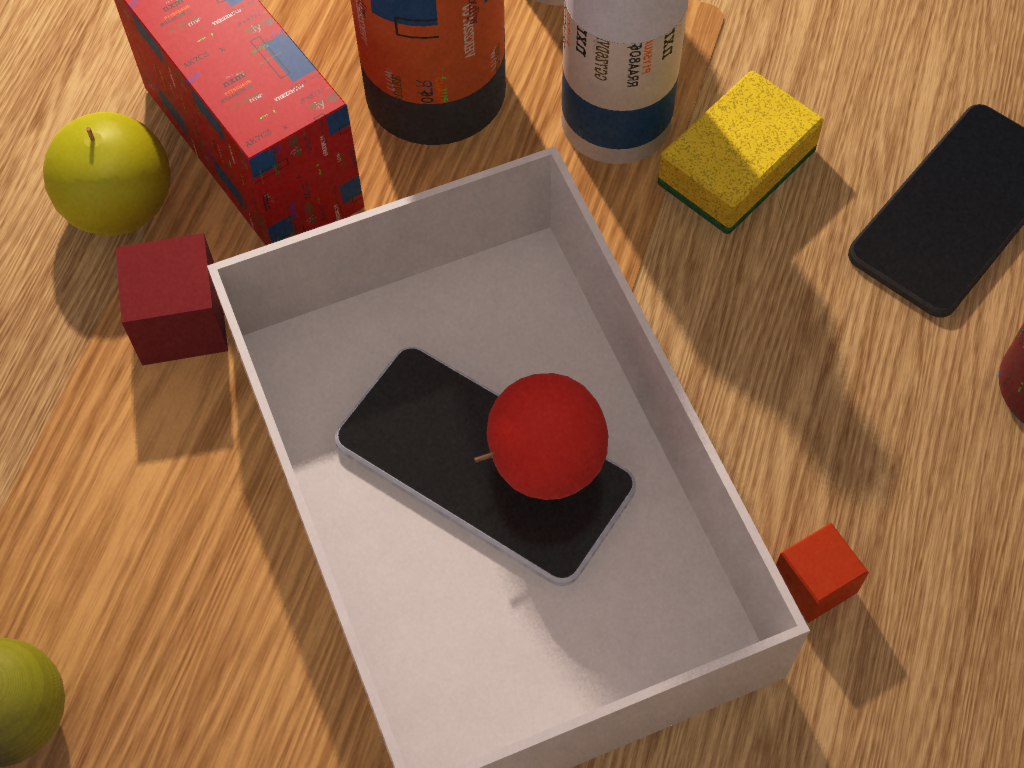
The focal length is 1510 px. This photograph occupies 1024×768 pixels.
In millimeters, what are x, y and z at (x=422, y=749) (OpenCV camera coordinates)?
(-44, 181, 751)

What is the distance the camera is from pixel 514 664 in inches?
30.34

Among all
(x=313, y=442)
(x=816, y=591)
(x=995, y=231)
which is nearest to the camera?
(x=816, y=591)

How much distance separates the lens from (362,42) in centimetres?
87.3

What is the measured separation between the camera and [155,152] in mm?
864

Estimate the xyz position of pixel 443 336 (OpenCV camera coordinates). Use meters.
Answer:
(-0.039, -0.027, 0.860)

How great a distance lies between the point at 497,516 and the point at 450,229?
16.8cm

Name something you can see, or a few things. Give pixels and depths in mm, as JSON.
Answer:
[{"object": "box", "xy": [249, 110], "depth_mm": 816}]

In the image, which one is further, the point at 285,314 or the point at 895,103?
the point at 895,103

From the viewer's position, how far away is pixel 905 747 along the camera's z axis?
0.754m

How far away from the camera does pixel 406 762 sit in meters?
0.748

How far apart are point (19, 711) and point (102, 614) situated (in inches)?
3.32

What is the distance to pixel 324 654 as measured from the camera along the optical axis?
777 millimetres

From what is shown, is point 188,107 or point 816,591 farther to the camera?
point 188,107

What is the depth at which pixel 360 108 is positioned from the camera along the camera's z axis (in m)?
0.939

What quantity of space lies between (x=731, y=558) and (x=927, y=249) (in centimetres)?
23.7

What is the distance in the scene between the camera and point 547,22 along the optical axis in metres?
0.969

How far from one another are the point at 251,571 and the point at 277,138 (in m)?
0.230
